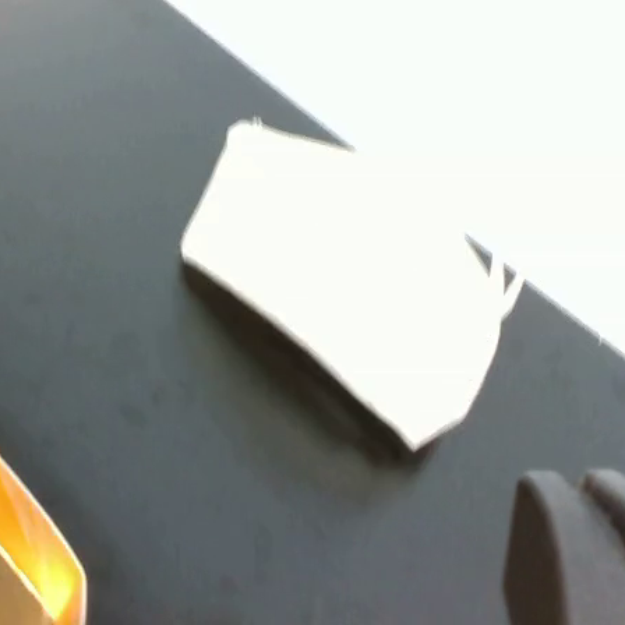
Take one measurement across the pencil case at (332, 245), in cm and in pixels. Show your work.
True size ≈ 21.3 cm
Opposite edges: (222, 151), (484, 375)
Size in pixels = √((484 − 222)² + (375 − 151)²) = 345 px
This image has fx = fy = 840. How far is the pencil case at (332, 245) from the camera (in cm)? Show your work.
Depth = focal length × true size ÷ size in pixels = 840 × 21.3 ÷ 345 = 51.9 cm
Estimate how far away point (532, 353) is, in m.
0.559
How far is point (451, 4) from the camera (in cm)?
61.9
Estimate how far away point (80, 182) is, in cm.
56.2
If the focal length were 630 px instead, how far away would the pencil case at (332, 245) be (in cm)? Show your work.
Depth = focal length × true size ÷ size in pixels = 630 × 21.3 ÷ 345 = 38.9 cm
